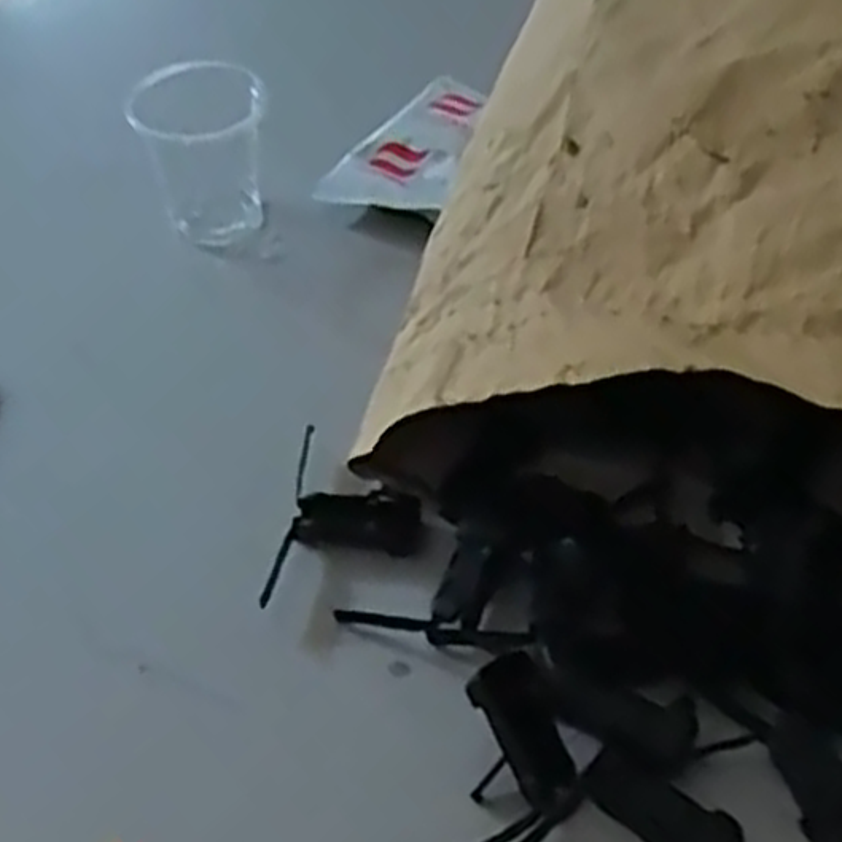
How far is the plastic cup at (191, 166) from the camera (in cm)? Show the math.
Edge pixels: (203, 60), (203, 247)
Real size: about 8.6 cm
Size in the image = 247 - 60 = 187 px
Focal length: about 1180 px
Depth = focal length * real size / size in the image = 1180 * 8.6 / 187 = 54.3 cm
